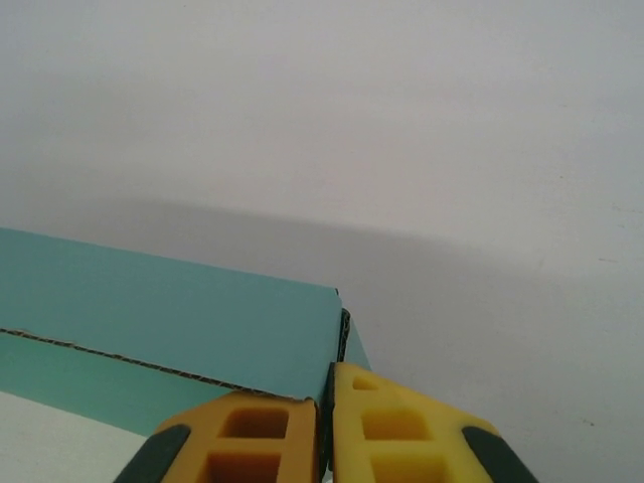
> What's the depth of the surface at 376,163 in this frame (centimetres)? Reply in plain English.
Looks like 25.3 cm.
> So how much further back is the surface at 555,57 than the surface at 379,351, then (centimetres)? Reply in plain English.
My estimate is 7.2 cm.
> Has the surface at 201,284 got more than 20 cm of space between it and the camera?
No.
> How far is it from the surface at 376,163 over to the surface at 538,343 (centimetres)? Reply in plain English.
Best guess: 13.7 cm.
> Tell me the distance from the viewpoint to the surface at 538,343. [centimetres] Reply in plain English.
I'd estimate 18.7 cm.
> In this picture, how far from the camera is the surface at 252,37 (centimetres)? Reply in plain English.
Estimated at 33.6 cm.
